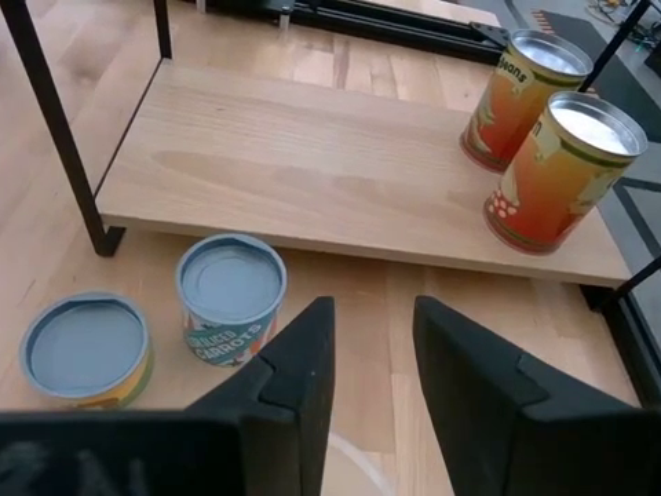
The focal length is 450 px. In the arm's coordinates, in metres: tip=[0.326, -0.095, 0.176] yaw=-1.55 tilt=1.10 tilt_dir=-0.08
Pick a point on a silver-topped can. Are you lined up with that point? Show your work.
Silver-topped can: at (232, 277)
Spot straight below the gripper: below the picture
Offset right in the picture ≈ -0.048 m
Offset up in the picture ≈ 0.108 m
Picture right, in the arm's axes = (cos(yaw), sin(yaw)) = (cos(-1.55), sin(-1.55)) = (0.021, -1.000)
Picture up, in the arm's axes = (-sin(yaw), cos(yaw)) = (1.000, 0.021)
Move = offset right · picture right + offset up · picture up = -0.048 · (0.021, -1.000) + 0.108 · (1.000, 0.021) = (0.107, 0.050) m
Target = tip + move = (0.326, -0.095) + (0.107, 0.050) = (0.433, -0.045) m
Distance to move = √(0.107² + 0.050²) = 0.118 m
Lined up (within 0.02 m)? 0.118 ≥ 0.02, so no
